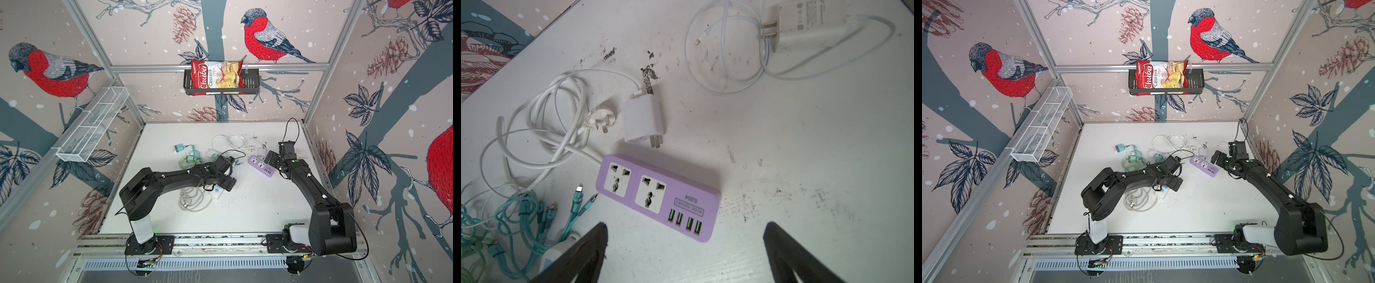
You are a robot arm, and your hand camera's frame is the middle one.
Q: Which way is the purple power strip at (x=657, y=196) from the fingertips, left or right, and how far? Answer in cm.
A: Left 3 centimetres.
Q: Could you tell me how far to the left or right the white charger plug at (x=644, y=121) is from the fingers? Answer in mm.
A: Left 52 millimetres.
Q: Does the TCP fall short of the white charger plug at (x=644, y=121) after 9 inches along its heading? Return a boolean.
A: False
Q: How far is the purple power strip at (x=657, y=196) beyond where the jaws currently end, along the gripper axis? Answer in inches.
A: 3 inches.
